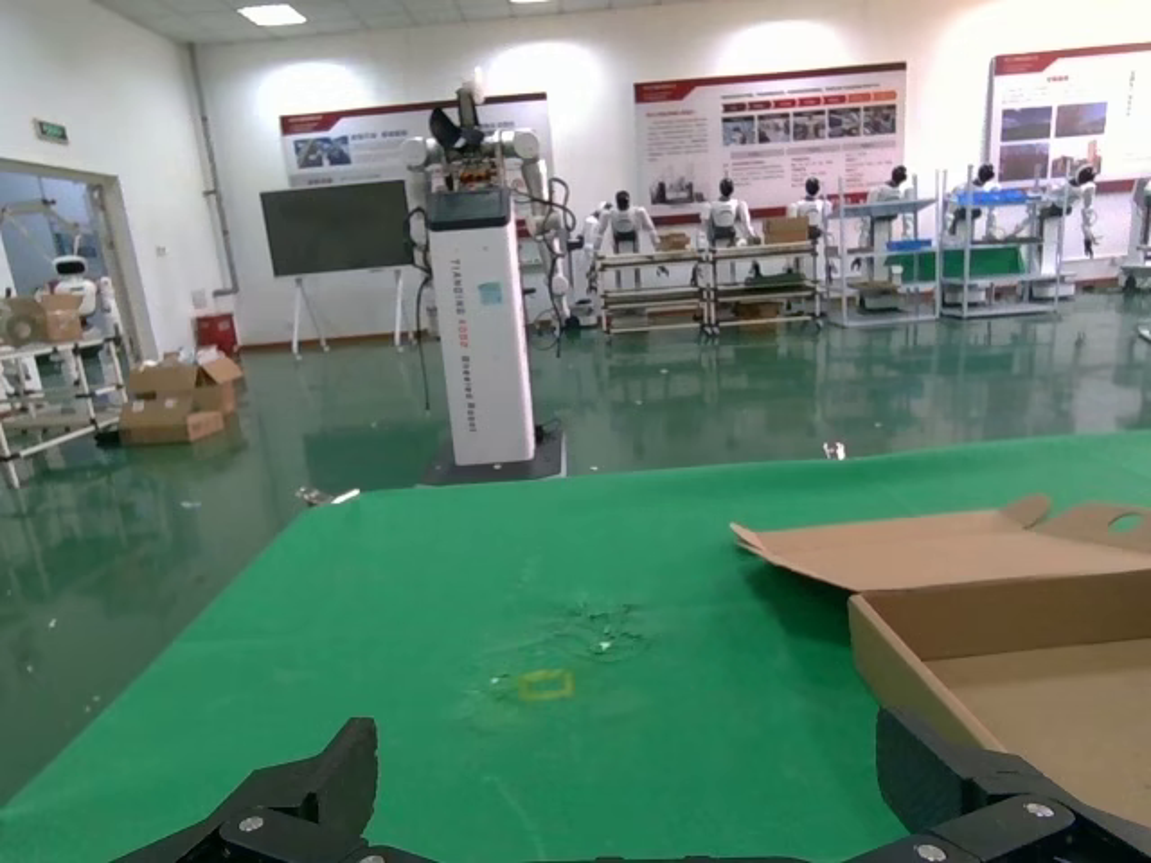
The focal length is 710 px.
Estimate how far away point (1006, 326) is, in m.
5.346
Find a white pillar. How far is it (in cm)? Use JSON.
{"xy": [481, 317], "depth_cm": 275.5}
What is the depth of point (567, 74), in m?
6.389
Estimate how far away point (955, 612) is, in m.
0.488
